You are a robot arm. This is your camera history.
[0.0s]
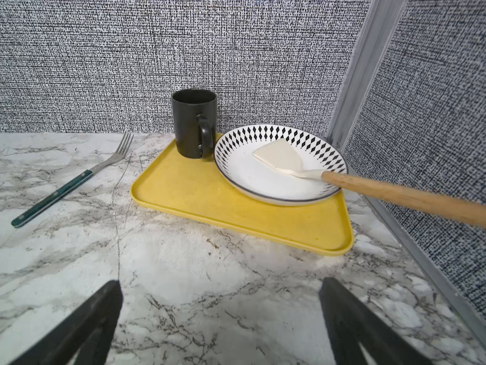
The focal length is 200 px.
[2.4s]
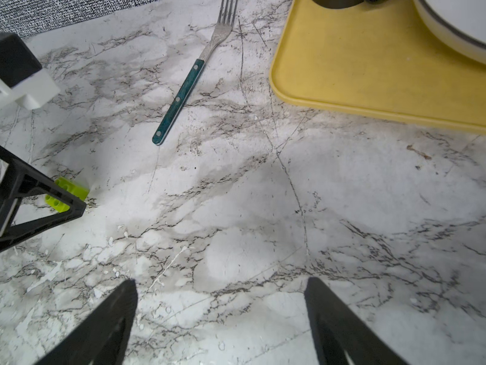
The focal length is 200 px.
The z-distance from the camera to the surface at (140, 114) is 254 mm.
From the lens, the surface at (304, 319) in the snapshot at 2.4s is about 169 mm away.
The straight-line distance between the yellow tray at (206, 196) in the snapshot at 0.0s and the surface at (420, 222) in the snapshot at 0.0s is 283 mm.
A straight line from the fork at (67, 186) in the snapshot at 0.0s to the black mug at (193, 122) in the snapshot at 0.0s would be 217 mm long.
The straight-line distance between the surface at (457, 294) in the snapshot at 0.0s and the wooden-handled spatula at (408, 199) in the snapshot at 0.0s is 117 mm.
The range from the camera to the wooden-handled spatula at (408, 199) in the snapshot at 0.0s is 217 mm.
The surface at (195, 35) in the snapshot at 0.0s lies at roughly 366 mm from the camera.
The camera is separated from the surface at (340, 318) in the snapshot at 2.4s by 76 mm.
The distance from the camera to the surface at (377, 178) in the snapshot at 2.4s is 193 mm.
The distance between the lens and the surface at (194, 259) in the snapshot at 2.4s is 192 mm.
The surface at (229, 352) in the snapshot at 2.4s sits 168 mm from the camera.
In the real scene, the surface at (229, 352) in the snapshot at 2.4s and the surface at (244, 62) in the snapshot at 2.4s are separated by 282 mm, point to point.
